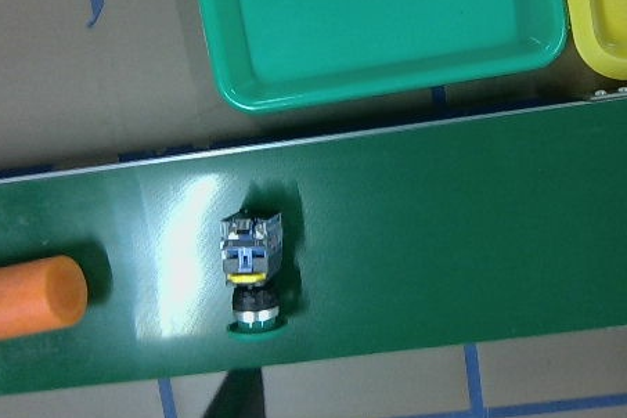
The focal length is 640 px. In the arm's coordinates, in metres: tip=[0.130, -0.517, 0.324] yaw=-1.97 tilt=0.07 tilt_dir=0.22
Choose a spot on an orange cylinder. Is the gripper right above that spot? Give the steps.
Orange cylinder: pixel (40, 295)
Going straight down, the gripper lands at: (444, 213)
Gap right in the image ~ -0.257 m
Gap up in the image ~ -0.043 m
Image right, in the arm's axes = (cos(yaw), sin(yaw)) = (cos(-1.97), sin(-1.97)) = (-0.389, -0.921)
Image up, in the arm's axes = (-sin(yaw), cos(yaw)) = (0.921, -0.389)
Move = gap right * image right + gap up * image up = -0.257 * (-0.389, -0.921) + (-0.043) * (0.921, -0.389) = (0.060, 0.253) m
Goal = tip + move = (0.130, -0.517) + (0.060, 0.253) = (0.190, -0.264) m
Length of the move = sqrt(0.060**2 + 0.253**2) = 0.260 m
Lined up (within 0.02 m)? 0.260 >= 0.02, so no
